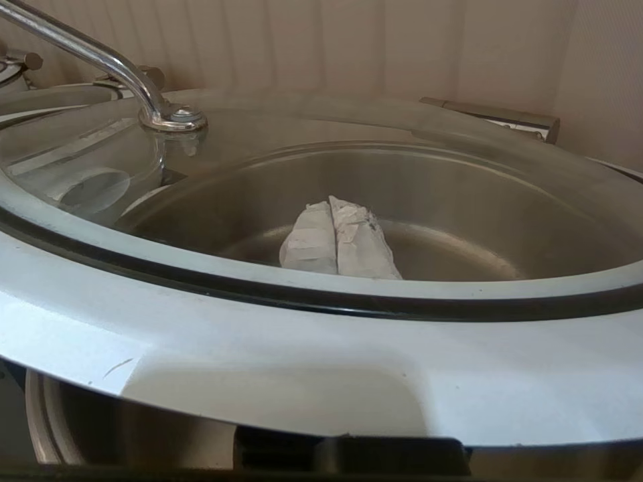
The spot at pixel 585,87 is at a depth of 314 mm.
In this photo, of the spot at pixel 609,112 and the spot at pixel 131,41, the one closer to the camera is the spot at pixel 609,112.
Of the spot at pixel 311,48 and the spot at pixel 525,21, the more distant from the viewpoint is the spot at pixel 311,48.
Along the camera's viewing axis, the spot at pixel 591,39 is 300 mm out.
The depth at the spot at pixel 602,143 is 322 mm.
